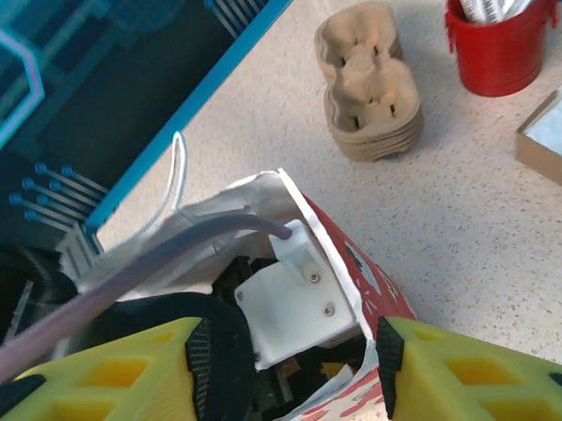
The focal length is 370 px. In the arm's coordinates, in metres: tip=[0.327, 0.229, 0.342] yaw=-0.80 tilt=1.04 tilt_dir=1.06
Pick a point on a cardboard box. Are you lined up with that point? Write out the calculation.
Cardboard box: pixel (536, 156)
Where the gripper would land if lowered vertically: (448, 385)
Offset right in the picture: about 0.131 m
Offset up in the picture: about 0.202 m
Picture right, in the arm's axes = (cos(yaw), sin(yaw)) = (cos(-0.80), sin(-0.80)) = (0.697, -0.717)
Picture up, in the arm's axes = (-sin(yaw), cos(yaw)) = (0.717, 0.697)
Move = offset right * picture right + offset up * picture up = 0.131 * (0.697, -0.717) + 0.202 * (0.717, 0.697) = (0.236, 0.047) m
New position = tip + move = (0.327, 0.229) + (0.236, 0.047) = (0.563, 0.276) m
Length of the move = sqrt(0.236^2 + 0.047^2) = 0.241 m
Lined up (within 0.02 m)? 0.241 >= 0.02, so no
